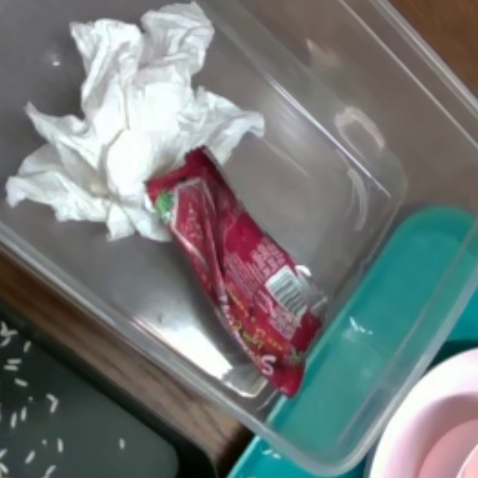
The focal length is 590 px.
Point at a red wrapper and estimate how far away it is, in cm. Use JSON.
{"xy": [255, 286], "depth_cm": 31.7}
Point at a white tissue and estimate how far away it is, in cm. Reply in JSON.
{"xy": [149, 120], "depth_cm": 27.6}
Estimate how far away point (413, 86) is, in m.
0.294
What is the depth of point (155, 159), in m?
0.278
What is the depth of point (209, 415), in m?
0.333
